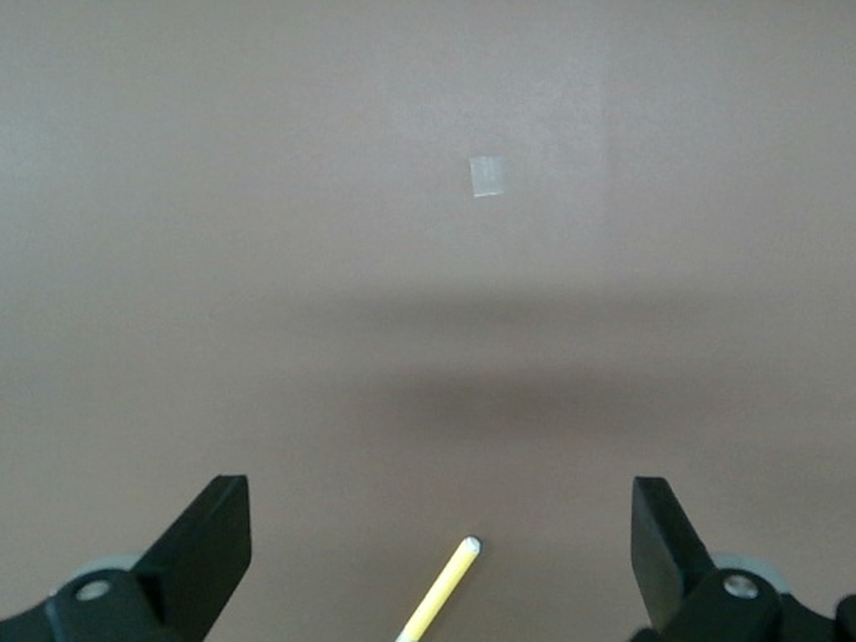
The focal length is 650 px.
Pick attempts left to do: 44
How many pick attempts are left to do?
44 pick attempts

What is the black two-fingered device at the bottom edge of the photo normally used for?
It is normally used for grasping and holding objects.

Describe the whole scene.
A plain greyish-brown surface fills most of the view, with soft dark shadows across it and a small pale square patch on it. A thin yellow stick with a whitish tip pokes in from the bottom edge. Two black gripper fingers show in the lower corners, one on each side.

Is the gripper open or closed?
It is open.

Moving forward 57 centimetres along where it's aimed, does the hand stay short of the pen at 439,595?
No

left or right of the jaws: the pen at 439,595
Left

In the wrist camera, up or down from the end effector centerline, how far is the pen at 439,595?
25.2 centimetres down

